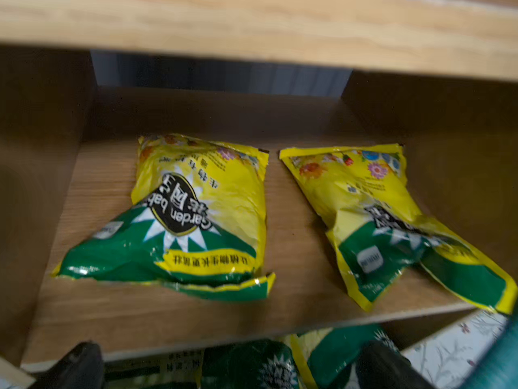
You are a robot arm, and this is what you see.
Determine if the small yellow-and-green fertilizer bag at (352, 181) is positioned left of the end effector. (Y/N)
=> N.
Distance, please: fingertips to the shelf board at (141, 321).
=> 3.0 inches.
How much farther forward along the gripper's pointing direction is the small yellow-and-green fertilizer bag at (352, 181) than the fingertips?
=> 5.0 inches.
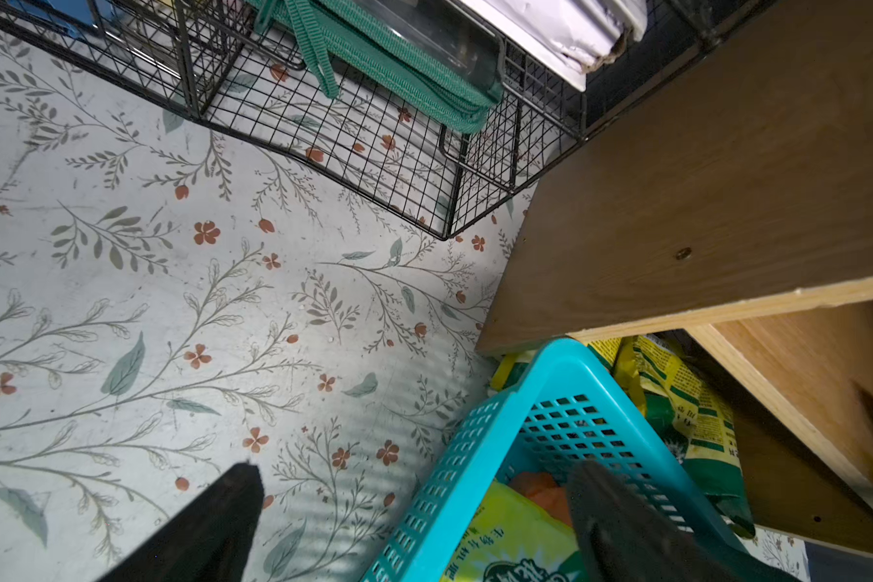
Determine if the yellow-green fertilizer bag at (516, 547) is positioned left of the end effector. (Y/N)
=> N.
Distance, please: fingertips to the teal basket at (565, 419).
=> 7.4 inches.
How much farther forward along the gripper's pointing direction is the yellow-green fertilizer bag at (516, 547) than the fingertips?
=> 1.7 inches.
